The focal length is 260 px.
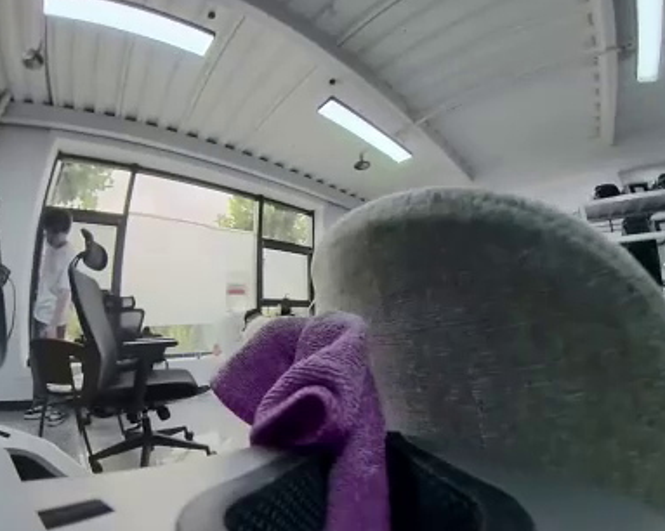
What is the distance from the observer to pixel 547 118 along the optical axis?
7.739 feet

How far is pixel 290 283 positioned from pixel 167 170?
2.332 m

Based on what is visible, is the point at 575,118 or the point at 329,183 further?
the point at 329,183

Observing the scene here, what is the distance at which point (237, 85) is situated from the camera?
7.706ft

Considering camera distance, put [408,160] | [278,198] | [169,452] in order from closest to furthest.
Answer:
[169,452], [408,160], [278,198]

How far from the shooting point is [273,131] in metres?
3.055

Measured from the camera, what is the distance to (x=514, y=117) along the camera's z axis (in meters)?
2.480

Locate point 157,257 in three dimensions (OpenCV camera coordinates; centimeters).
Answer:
(-215.9, -14.7, 301.0)

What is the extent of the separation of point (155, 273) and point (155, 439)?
2347 mm

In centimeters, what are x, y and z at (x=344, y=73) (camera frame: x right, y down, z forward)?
(6.7, -164.2, 204.7)

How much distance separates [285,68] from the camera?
7.175ft

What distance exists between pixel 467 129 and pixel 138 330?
4345 mm

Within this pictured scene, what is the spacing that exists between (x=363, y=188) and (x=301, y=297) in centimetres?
212.1

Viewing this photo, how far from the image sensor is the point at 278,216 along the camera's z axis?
4194mm

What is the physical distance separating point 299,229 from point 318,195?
2.113 feet

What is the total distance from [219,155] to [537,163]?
13.894 feet

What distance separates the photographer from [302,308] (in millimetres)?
4168

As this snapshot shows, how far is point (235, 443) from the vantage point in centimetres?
145.1

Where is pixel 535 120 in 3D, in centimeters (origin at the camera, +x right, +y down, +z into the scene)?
(230.9, -181.5, 243.7)

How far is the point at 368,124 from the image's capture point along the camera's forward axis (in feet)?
7.931

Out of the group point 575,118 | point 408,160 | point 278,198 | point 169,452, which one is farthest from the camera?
point 278,198

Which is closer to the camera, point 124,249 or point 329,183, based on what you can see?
point 124,249
